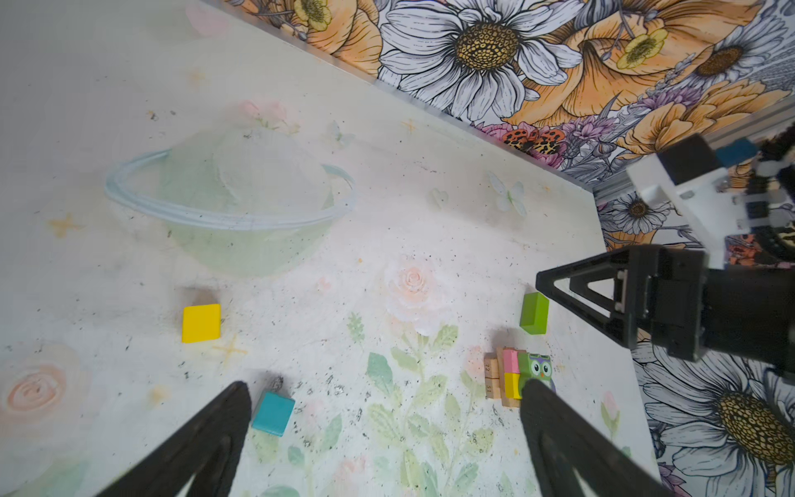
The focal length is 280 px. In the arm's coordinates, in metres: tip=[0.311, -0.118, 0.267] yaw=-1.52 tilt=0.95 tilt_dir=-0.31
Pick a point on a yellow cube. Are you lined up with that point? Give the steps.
Yellow cube: at (201, 322)
Going straight down, the gripper lands at: (281, 376)
Offset right in the image ≈ -0.083 m
Offset up in the image ≈ 0.045 m
Image right, in the arm's axes = (cos(yaw), sin(yaw)) = (cos(-1.52), sin(-1.52)) = (0.051, -0.999)
Image up, in the arm's axes = (-sin(yaw), cos(yaw)) = (0.999, 0.051)
Move = offset right * image right + offset up * image up = -0.083 * (0.051, -0.999) + 0.045 * (0.999, 0.051) = (0.041, 0.085) m
Goal = tip + move = (0.311, -0.118) + (0.041, 0.085) = (0.352, -0.033) m
Length of the move = sqrt(0.041^2 + 0.085^2) = 0.094 m
Lined up (within 0.02 m)? 0.094 >= 0.02, so no
